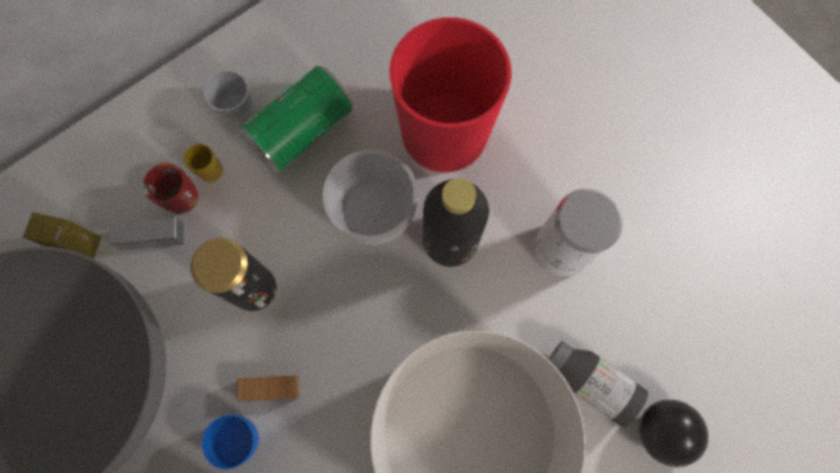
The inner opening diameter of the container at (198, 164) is 3.1 cm.
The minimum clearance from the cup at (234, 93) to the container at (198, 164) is 4.4 cm.
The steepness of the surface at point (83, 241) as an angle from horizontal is 90 deg.
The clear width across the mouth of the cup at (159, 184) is 4.0 cm.
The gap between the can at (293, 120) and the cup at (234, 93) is 2.1 cm.
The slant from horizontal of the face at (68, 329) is 2 deg.
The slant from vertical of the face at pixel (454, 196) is 90 deg.
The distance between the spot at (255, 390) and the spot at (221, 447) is 7.0 cm.
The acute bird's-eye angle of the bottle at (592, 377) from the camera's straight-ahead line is 54 deg.
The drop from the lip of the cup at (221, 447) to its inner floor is 3.1 cm.
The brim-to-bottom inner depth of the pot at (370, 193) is 6.0 cm.
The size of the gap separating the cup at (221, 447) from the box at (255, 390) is 1.3 cm.
